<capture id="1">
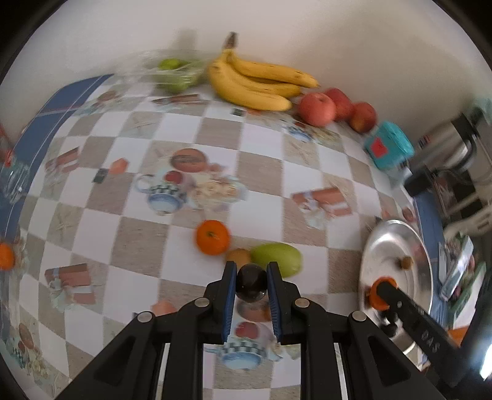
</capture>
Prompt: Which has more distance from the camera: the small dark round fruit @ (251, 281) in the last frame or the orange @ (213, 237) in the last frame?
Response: The orange.

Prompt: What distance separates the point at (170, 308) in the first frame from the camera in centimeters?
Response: 17.0 cm.

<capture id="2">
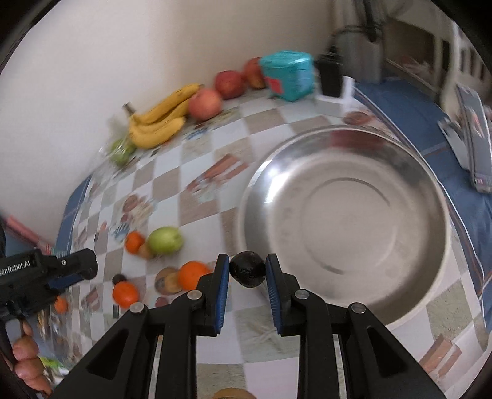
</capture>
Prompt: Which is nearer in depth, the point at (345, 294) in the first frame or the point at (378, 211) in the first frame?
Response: The point at (345, 294) in the first frame.

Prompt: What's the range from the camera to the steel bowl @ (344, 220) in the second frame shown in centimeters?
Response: 18.4 cm.

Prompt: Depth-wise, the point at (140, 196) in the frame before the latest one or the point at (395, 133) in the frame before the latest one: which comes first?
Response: The point at (140, 196) in the frame before the latest one.

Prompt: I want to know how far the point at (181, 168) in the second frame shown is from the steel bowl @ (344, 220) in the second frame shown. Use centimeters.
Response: 27.2 cm.

